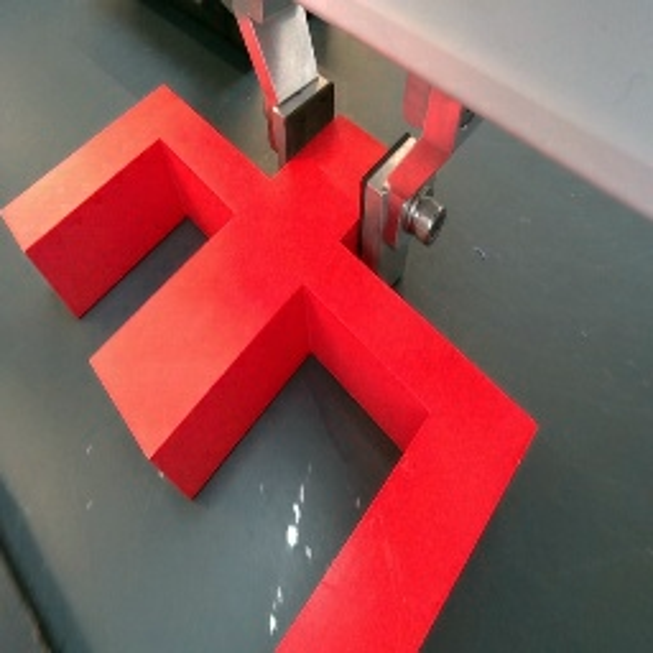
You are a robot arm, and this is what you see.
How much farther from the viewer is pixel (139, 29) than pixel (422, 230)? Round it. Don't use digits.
eleven centimetres
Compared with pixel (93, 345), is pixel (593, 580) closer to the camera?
yes
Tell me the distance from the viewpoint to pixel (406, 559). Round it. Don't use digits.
nine centimetres
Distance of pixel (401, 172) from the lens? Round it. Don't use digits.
twelve centimetres
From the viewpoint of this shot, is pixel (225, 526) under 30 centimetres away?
yes
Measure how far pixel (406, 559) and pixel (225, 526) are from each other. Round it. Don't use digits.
five centimetres
